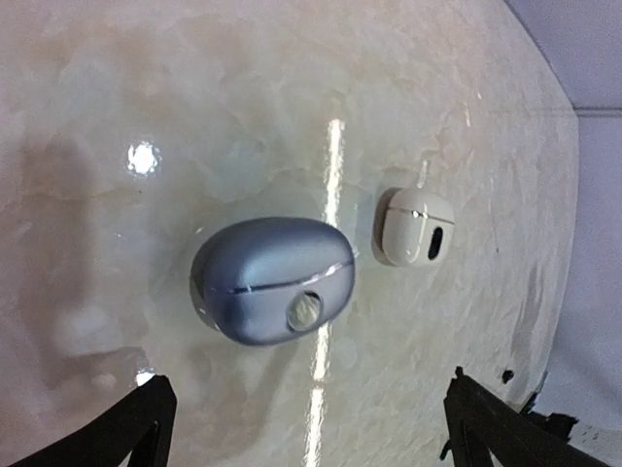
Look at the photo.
<question>Gripper pointing at the blue-grey charging case @ (x=266, y=267) with under 1.4 cm of offset from its axis? True or false?</question>
<answer>false</answer>
<question>Along the approach direction, how far is the blue-grey charging case @ (x=266, y=267) past the fingertips? I need it in centimeters. Just the number.</question>
<answer>3.2</answer>
